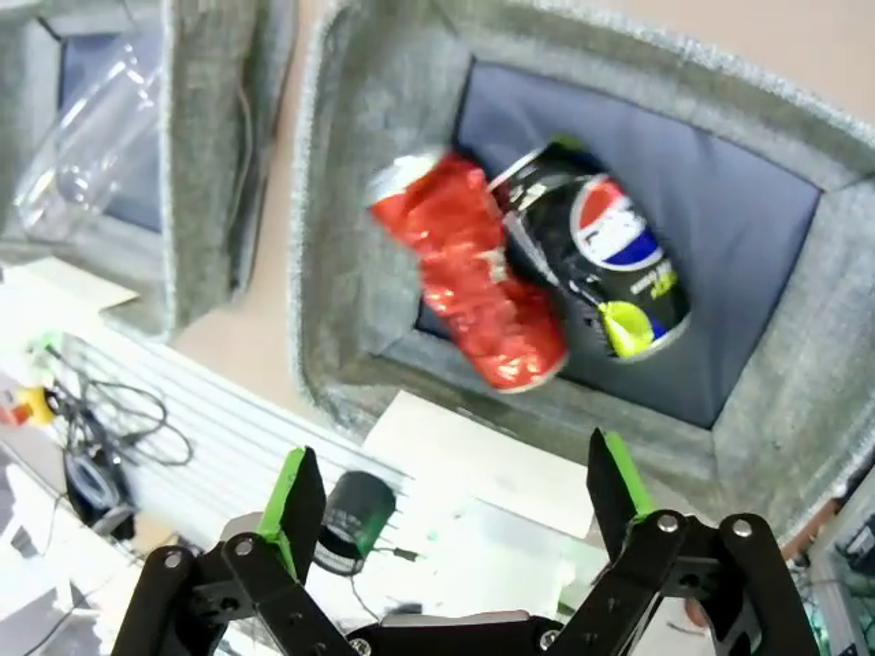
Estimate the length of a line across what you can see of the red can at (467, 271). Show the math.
Actual size ≈ 4.5 cm
Endpoints: (423, 298), (503, 251)
Apparent size = √((503 - 423)² + (298 - 251)²) = 93 px
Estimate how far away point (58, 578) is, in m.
0.767
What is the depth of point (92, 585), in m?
0.776
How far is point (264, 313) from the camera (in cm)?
35.2
